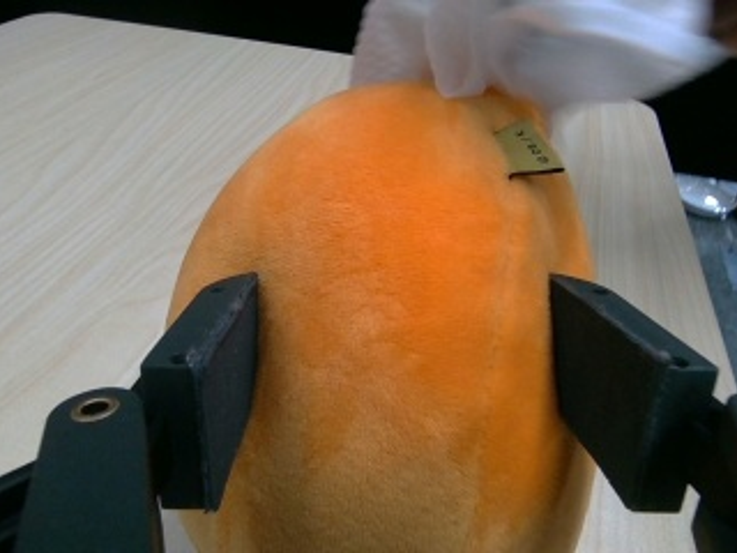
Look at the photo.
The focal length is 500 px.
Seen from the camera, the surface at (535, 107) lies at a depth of 121 millimetres.
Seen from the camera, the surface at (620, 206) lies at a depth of 294 millimetres.
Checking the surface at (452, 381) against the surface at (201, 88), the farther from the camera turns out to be the surface at (201, 88).
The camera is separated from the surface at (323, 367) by 85 millimetres.
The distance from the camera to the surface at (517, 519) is 80 millimetres.
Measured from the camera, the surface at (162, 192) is 278 millimetres away.
